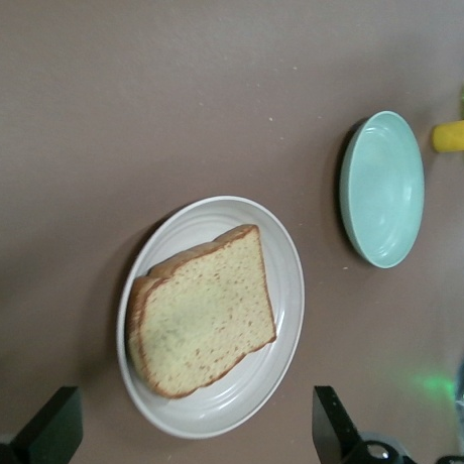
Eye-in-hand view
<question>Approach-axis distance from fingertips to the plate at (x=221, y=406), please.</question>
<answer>16.9cm or so.</answer>
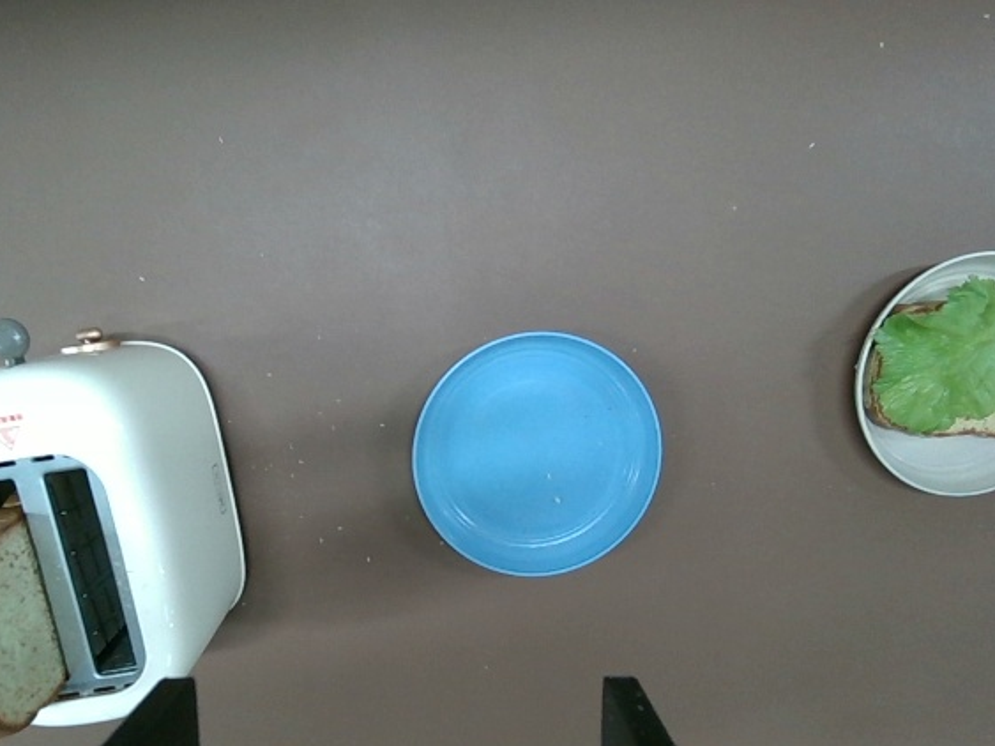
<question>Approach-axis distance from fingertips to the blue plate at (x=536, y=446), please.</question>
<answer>39.4cm or so.</answer>
